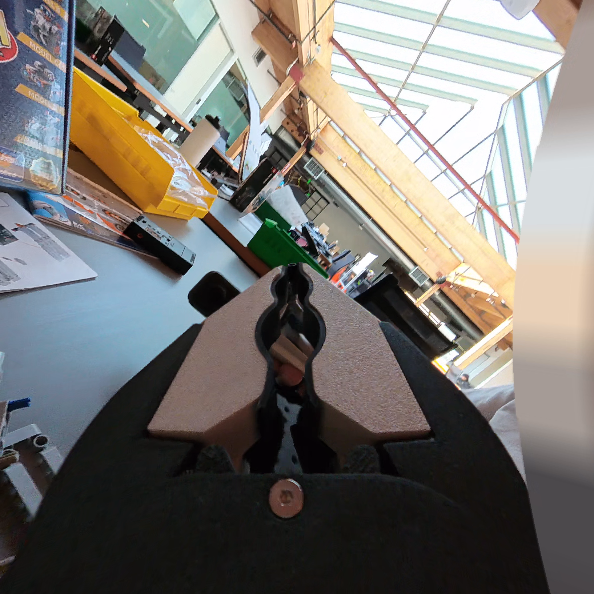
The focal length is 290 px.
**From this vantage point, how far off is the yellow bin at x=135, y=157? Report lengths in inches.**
20.7

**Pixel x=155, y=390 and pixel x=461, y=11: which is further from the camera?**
pixel x=461, y=11

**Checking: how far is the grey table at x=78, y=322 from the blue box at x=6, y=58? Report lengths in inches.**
9.2

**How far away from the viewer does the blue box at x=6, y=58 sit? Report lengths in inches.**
9.8

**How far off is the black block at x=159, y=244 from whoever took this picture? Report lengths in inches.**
17.5

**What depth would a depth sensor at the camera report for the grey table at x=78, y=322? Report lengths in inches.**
10.1

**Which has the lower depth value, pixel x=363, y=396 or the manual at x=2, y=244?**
pixel x=363, y=396

